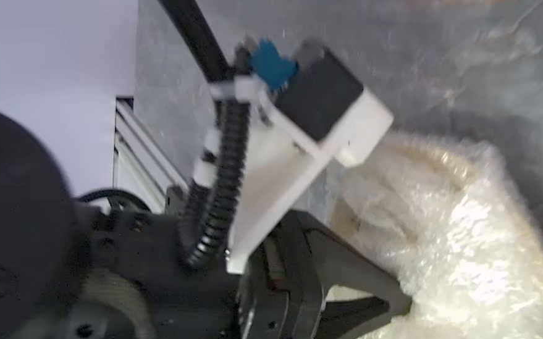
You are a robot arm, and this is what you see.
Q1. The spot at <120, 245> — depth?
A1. 0.174 m

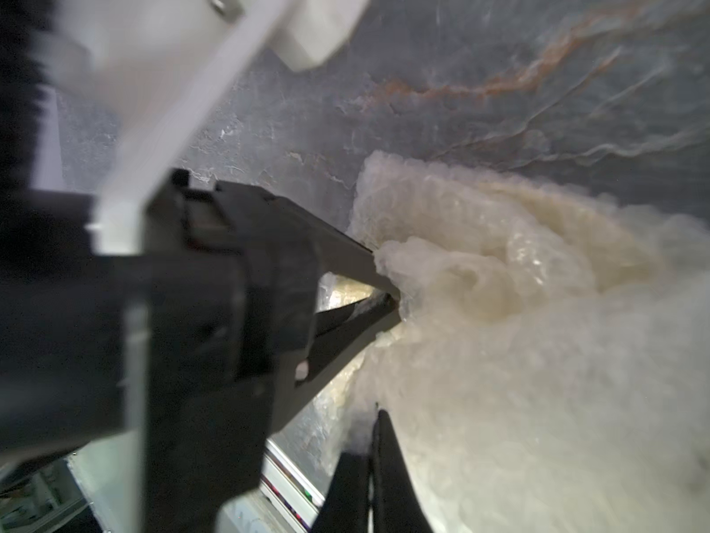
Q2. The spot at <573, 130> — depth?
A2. 0.102 m

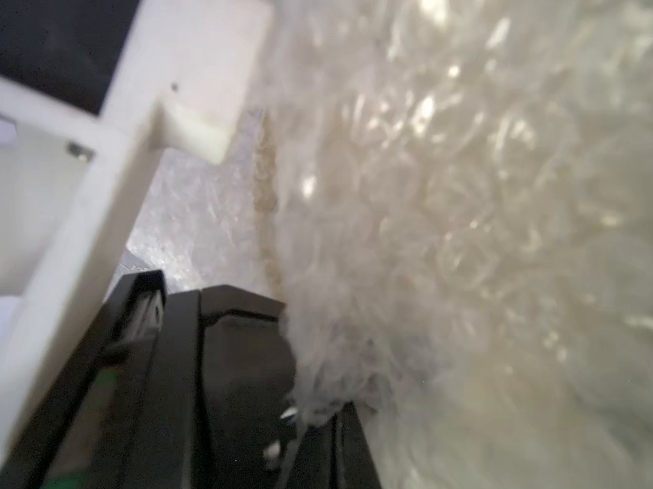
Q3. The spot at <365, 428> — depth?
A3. 0.109 m

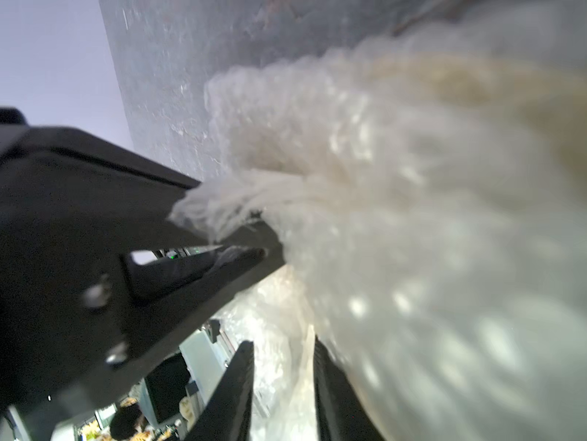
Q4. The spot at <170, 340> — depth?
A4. 0.071 m

